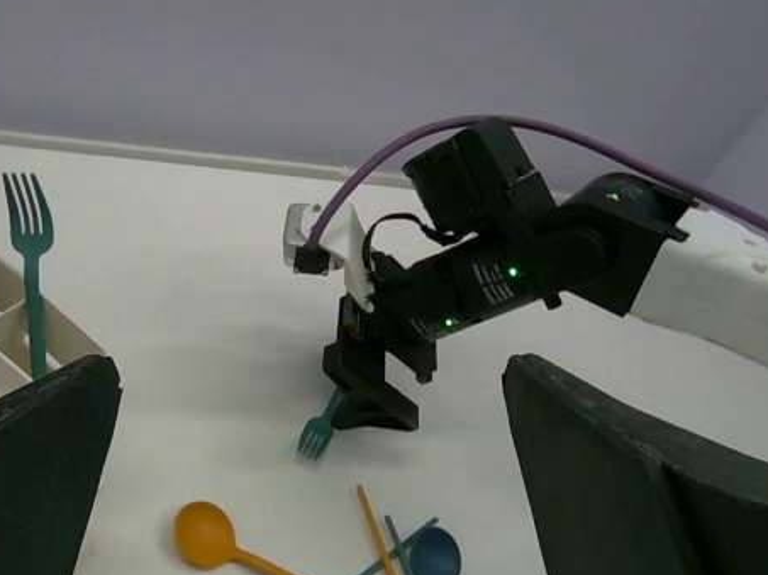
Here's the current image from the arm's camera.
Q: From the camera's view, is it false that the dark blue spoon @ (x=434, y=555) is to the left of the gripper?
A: yes
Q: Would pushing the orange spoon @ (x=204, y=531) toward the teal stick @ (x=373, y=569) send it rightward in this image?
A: yes
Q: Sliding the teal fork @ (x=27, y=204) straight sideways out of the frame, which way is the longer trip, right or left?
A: right
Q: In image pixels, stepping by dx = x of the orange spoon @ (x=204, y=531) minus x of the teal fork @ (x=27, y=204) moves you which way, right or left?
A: right
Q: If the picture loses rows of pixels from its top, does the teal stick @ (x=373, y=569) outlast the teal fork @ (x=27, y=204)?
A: yes
